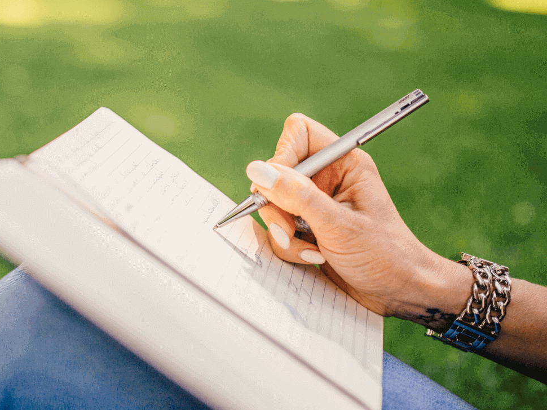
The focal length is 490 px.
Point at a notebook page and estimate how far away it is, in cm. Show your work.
Location: (221, 251)
Opposite edges: (68, 132), (380, 376)
Size in the image = √((380 − 68)² + (376 − 132)²) = 396 px
Real size ≈ 17.7 cm
Depth = focal length × real size / size in the image = 490 × 17.7 / 396 = 21.9 cm
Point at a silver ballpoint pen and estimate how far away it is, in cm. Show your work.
Location: (335, 152)
Opposite edges: (214, 229), (424, 94)
Size in the image = √((424 − 214)² + (229 − 94)²) = 250 px
Real size ≈ 13.7 cm
Depth = focal length × real size / size in the image = 490 × 13.7 / 250 = 26.9 cm
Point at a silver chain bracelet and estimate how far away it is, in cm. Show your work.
Location: (480, 307)
Opposite edges: (462, 349), (497, 264)
Size in the image = √((497 − 462)² + (349 − 264)²) = 92 px
Real size ≈ 4.8 cm
Depth = focal length × real size / size in the image = 490 × 4.8 / 92 = 25.6 cm
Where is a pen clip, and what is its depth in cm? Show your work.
Location: (397, 114)
Opposite edges: (357, 145), (424, 93)
Size in the image = √((424 − 357)² + (145 − 93)²) = 85 px
Real size ≈ 4.7 cm
Depth = focal length × real size / size in the image = 490 × 4.7 / 85 = 27.1 cm
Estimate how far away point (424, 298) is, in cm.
26.1
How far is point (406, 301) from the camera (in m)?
0.264
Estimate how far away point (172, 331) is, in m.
0.162
